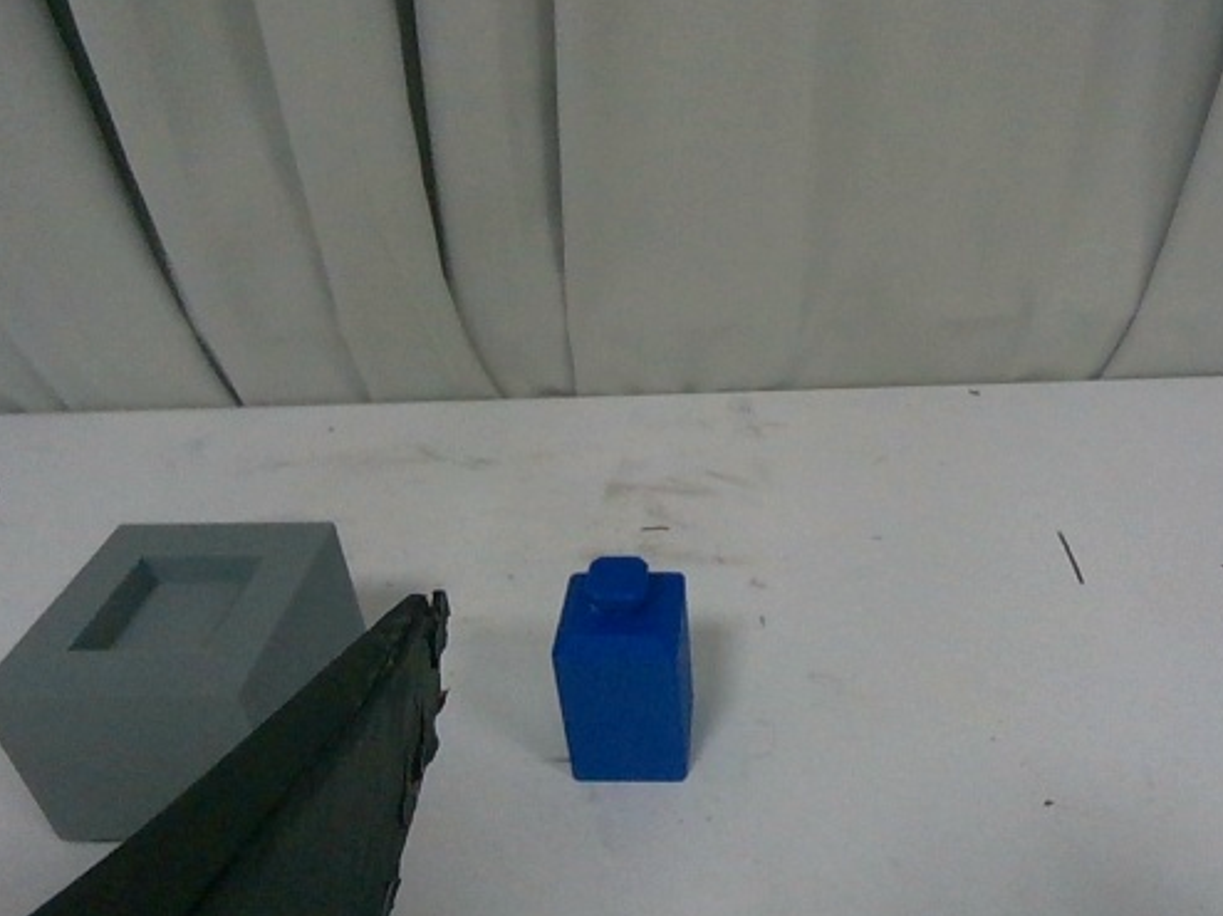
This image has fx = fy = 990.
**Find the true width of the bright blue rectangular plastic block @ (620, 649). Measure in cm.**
I'd say 4.8 cm.

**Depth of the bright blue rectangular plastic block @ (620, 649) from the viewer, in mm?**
Looks like 350 mm.

